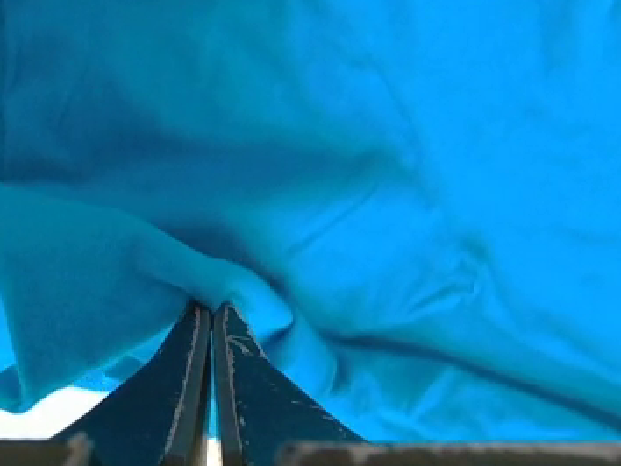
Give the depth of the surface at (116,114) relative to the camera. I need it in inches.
8 in
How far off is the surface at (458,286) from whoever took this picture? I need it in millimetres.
282 mm
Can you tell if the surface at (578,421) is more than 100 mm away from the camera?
Yes
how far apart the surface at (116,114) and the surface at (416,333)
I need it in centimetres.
15 cm
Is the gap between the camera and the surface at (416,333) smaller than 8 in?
No
